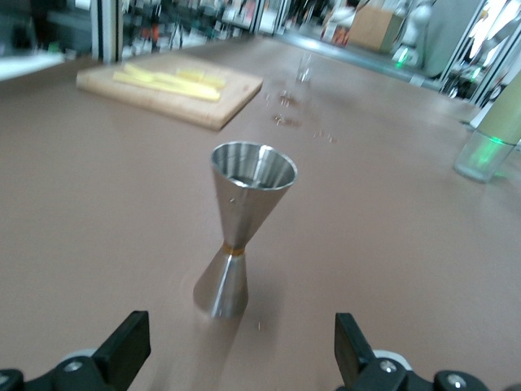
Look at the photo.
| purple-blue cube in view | no |
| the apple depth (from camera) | apple not found |
